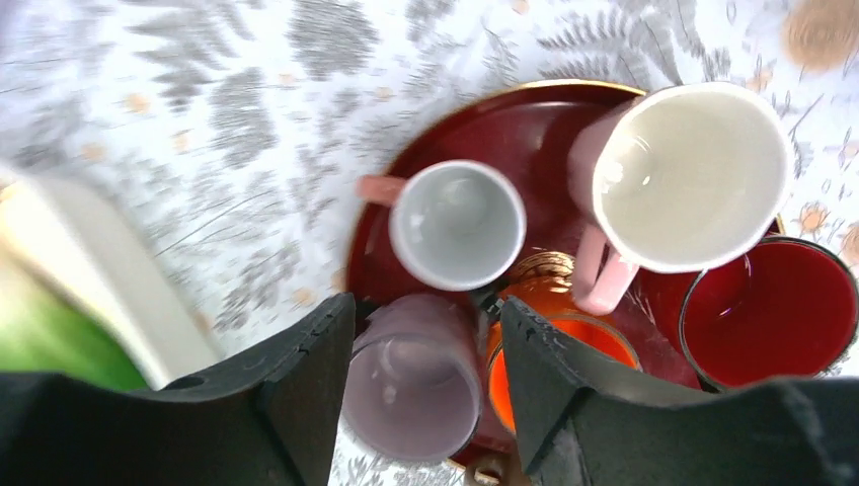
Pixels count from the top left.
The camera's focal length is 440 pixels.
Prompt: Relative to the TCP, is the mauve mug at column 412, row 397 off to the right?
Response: no

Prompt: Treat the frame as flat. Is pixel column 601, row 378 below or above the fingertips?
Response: below

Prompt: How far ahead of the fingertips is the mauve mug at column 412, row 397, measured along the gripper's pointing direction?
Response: about 3.4 centimetres

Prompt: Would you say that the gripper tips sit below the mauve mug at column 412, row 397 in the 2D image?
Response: no

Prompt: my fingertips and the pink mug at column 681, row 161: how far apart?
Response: about 16.9 centimetres

